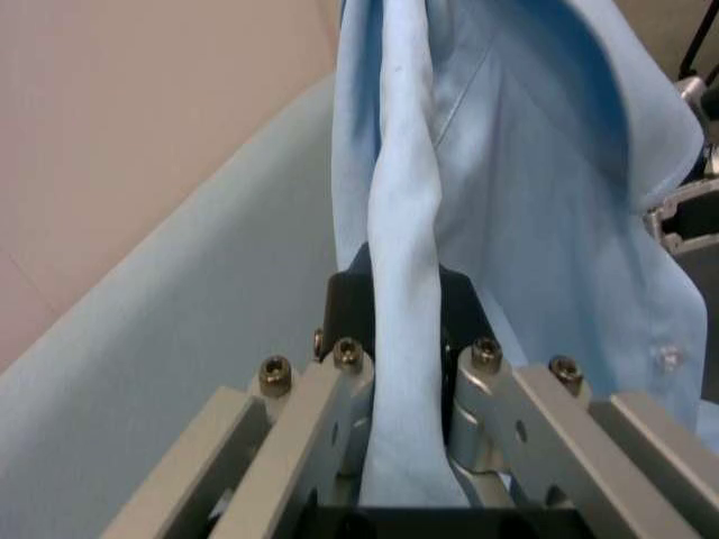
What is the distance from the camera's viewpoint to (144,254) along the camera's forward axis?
1.520 ft

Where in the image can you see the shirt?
(392, 225)

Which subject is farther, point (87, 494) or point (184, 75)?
point (184, 75)

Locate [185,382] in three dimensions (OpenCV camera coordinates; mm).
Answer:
(-216, 105, 465)

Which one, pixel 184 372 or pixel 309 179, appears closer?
pixel 184 372

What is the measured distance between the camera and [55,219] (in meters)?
0.453

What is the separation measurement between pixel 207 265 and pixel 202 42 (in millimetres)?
311

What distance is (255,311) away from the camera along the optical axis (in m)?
0.550

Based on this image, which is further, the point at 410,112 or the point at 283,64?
the point at 283,64

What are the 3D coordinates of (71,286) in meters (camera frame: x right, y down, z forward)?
(-0.366, 0.014, 0.468)

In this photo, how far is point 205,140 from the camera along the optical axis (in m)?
0.618

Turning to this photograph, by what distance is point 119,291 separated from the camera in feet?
1.423

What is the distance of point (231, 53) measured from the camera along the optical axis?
25.96 inches

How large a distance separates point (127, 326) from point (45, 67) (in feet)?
0.851

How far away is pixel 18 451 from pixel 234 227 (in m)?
0.296

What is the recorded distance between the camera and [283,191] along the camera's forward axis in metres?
0.607

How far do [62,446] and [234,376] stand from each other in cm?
19.5

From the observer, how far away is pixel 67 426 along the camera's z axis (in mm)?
378
